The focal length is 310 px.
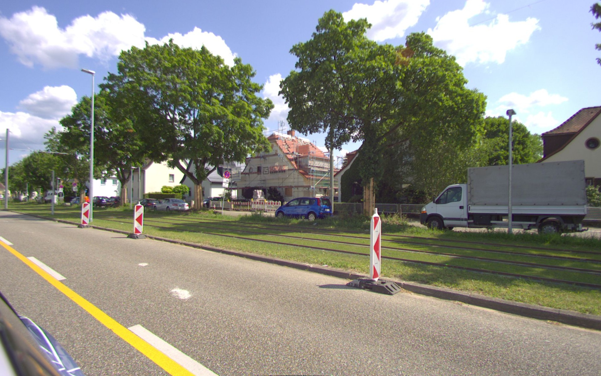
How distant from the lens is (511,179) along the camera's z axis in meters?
12.3

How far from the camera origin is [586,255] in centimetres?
830

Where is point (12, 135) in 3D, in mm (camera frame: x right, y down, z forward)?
(-36956, -6521, 40734)

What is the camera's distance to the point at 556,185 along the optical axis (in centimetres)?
1140

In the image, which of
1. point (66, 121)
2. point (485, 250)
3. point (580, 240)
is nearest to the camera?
point (485, 250)

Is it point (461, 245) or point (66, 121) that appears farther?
point (66, 121)

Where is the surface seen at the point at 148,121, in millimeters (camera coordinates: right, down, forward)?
(-11556, -4959, 24471)

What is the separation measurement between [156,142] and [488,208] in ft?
82.5

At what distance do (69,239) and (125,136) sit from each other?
1153 inches

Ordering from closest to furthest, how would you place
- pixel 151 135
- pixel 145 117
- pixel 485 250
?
pixel 485 250 < pixel 145 117 < pixel 151 135

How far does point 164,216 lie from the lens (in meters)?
25.6

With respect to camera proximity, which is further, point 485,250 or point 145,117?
point 145,117

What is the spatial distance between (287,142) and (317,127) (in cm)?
2319

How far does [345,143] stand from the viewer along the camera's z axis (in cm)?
2173

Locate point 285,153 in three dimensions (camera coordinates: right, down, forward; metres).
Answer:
(-1.36, -4.16, 39.64)

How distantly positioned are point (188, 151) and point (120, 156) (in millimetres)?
15689

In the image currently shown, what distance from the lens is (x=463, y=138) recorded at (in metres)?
13.5

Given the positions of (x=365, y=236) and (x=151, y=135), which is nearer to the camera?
(x=365, y=236)

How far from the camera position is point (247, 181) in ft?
144

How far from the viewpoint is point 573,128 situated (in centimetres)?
2305

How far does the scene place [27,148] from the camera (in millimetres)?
41897

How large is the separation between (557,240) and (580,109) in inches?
838

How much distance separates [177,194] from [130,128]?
12.2 meters
